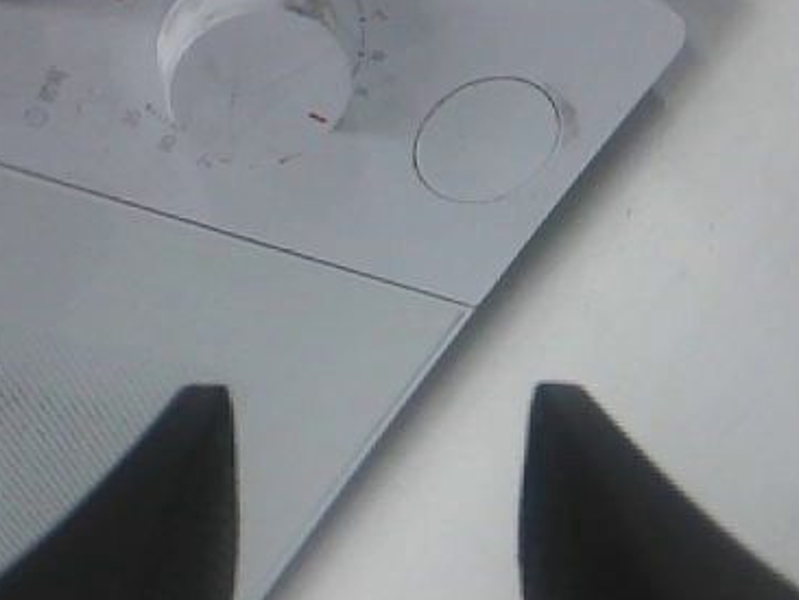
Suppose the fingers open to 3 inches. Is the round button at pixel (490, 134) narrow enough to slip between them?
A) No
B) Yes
B
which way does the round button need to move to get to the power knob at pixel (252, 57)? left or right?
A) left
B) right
A
